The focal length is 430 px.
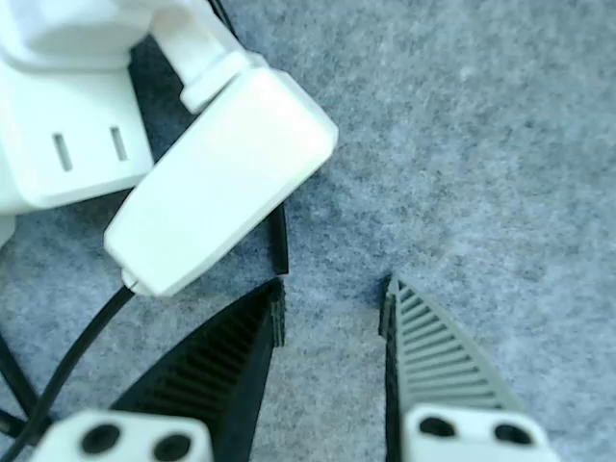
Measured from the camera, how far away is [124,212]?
0.263ft

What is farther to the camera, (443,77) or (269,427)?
(269,427)

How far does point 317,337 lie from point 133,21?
8.8 centimetres

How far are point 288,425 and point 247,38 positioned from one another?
0.109 metres

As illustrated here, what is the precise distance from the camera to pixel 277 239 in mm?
111

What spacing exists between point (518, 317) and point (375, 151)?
0.061m

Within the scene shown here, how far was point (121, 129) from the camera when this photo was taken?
0.084 meters

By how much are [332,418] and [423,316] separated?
0.052 metres

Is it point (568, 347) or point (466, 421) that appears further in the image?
point (568, 347)

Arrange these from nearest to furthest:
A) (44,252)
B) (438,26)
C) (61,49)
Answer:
1. (61,49)
2. (438,26)
3. (44,252)

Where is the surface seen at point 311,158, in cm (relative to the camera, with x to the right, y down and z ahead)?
(0.1, -1.2, 7.2)

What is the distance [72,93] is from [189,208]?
2.8 cm

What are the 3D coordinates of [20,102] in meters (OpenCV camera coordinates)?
(-0.047, -0.021, 0.071)

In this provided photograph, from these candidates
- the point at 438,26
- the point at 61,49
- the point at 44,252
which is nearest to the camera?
the point at 61,49

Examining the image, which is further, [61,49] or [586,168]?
[586,168]

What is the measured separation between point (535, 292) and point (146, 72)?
113 millimetres

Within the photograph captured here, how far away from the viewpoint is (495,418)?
7.2 cm

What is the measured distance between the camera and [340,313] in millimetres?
120

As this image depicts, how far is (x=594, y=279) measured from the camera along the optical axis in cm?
11.5

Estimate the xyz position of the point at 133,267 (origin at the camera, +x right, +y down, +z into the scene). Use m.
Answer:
(-0.033, 0.007, 0.083)

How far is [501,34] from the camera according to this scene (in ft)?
0.315

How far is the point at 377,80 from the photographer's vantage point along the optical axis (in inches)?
3.93

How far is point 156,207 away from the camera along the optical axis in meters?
0.079
